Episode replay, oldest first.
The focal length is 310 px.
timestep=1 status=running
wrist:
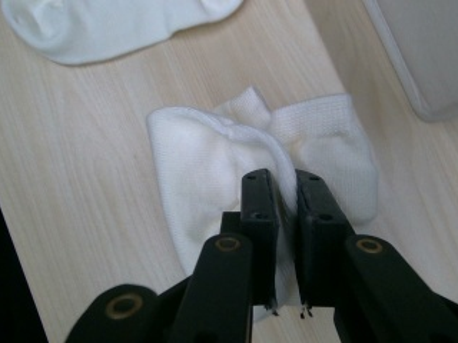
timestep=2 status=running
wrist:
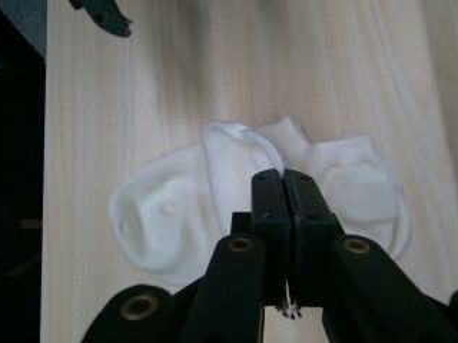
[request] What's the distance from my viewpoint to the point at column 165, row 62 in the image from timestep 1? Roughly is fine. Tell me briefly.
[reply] Close to 21 centimetres.
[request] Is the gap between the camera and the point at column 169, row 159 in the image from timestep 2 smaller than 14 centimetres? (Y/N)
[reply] N
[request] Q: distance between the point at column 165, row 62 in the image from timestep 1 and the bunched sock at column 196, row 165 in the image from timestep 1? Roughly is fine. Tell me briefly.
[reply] Roughly 13 centimetres.
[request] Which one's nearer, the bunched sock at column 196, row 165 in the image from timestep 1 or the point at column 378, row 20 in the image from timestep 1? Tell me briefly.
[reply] Going with the bunched sock at column 196, row 165 in the image from timestep 1.
